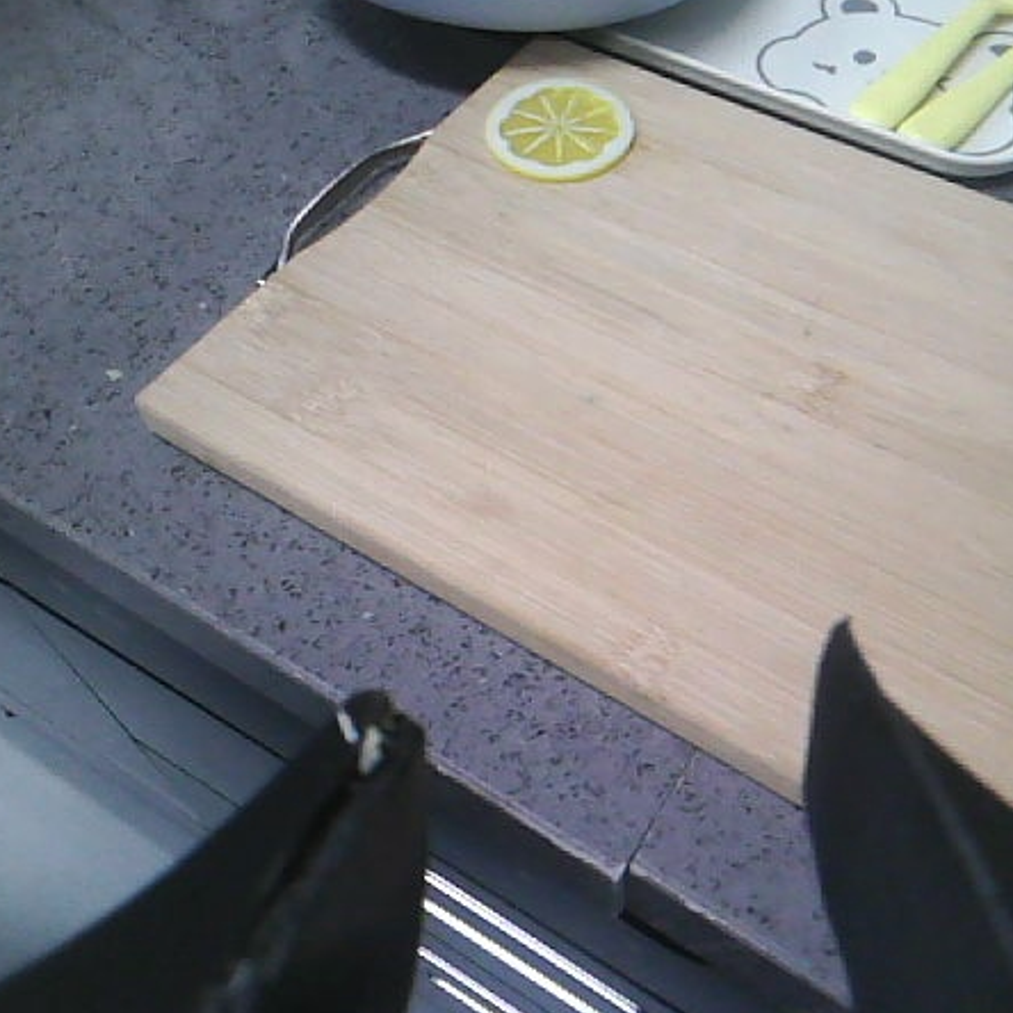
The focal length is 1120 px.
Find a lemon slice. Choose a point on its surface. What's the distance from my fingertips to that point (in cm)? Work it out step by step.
Where the fingertips would meet: pixel (615, 765), depth ~ 11.7 cm
Lemon slice: pixel (560, 128), depth ~ 43.4 cm
Ahead = object depth - fingertip depth = 43.4 - 11.7 = 31.7 cm
Right of the fingertips ~ -1.3 cm
Down from the fingertips ~ -15.9 cm
Total distance = sqrt(ahead**2 + right**2 + down**2) = sqrt(31.7**2 + (-1.3)**2 + (-15.9)**2) = 35.5 cm
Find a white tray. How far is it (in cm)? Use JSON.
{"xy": [808, 17], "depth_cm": 50.7}
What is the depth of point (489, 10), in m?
0.445
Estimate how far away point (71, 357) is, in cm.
39.2
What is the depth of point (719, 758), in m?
0.305
